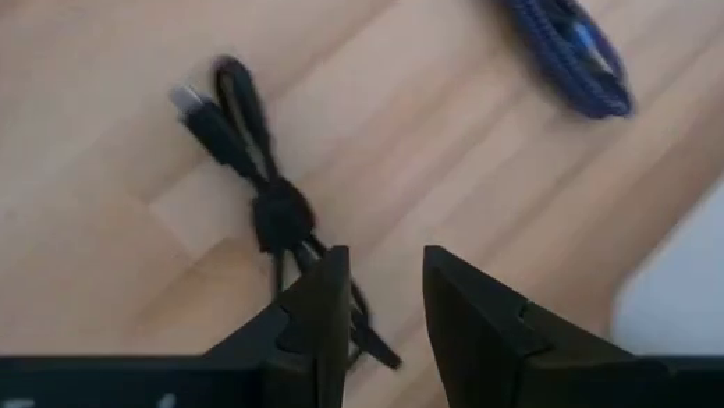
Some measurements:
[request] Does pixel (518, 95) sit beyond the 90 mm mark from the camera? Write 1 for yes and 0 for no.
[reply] 1
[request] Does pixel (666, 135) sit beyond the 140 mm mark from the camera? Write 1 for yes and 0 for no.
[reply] 1
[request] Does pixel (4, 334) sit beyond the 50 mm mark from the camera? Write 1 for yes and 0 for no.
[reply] 1
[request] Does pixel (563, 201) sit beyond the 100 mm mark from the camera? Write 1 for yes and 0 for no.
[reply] 1
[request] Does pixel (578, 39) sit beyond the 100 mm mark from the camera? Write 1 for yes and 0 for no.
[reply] 1
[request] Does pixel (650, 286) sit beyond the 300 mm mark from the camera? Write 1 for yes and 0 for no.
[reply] 0
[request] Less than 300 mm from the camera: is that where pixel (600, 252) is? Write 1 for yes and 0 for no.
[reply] 1
